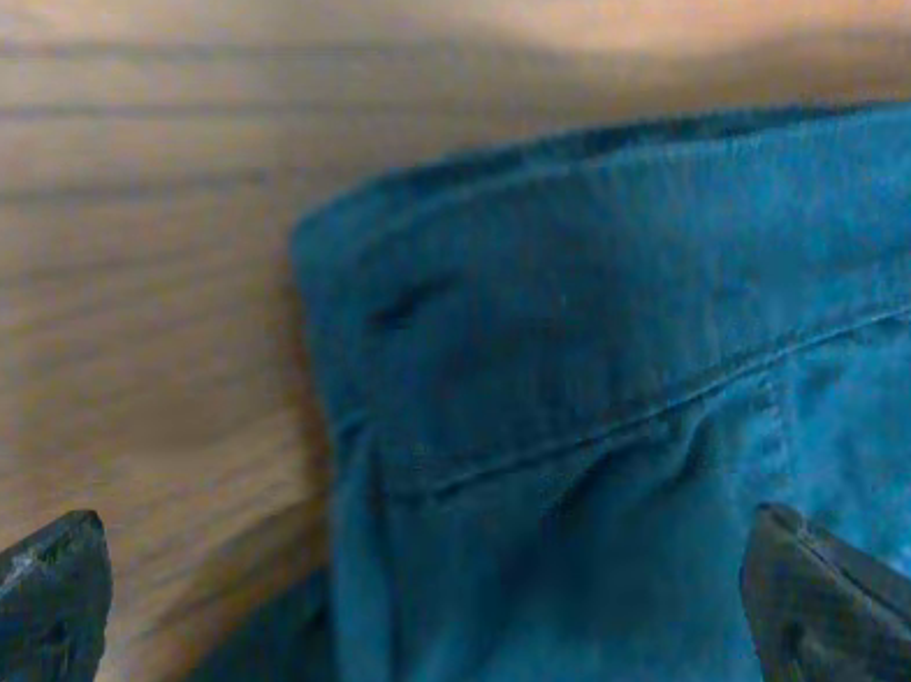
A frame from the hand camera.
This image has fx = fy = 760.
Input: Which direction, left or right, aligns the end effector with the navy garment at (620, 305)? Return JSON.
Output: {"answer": "right"}
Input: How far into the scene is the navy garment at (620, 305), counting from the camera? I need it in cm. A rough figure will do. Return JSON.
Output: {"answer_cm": 16}
